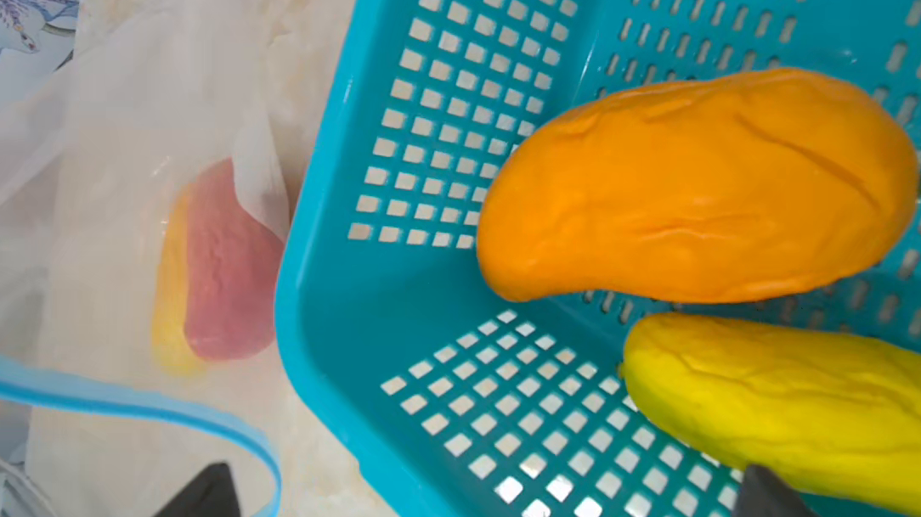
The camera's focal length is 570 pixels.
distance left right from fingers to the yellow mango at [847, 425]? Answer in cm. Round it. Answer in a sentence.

Measured left/right from the fingertips, the yellow mango at [847, 425] sits 10cm right.

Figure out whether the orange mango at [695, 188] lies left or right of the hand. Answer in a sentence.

Horizontally, the orange mango at [695, 188] is offset from the gripper to the right.

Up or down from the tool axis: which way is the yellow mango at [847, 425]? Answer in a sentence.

In the gripper's frame, pointing straight at the yellow mango at [847, 425] requires the gripper to move down.

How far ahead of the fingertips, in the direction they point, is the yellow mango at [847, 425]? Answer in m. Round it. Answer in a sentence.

Moving straight along its axis, the tool tip reaches the level of the yellow mango at [847, 425] after 0.05m.

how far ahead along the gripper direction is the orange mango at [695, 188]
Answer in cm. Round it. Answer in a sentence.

The remaining forward travel before the fingers are even with the orange mango at [695, 188] is 9cm.

